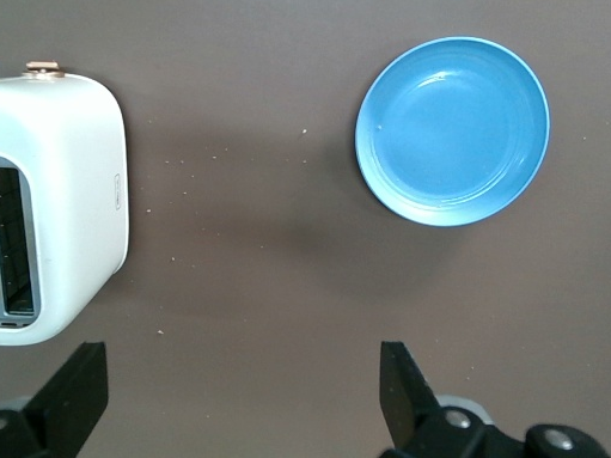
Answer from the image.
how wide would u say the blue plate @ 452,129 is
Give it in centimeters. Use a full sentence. For the blue plate @ 452,129, the width is 19.5 centimeters.
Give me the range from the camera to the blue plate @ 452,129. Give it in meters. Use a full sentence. The distance between the lens and the blue plate @ 452,129 is 0.494 meters.
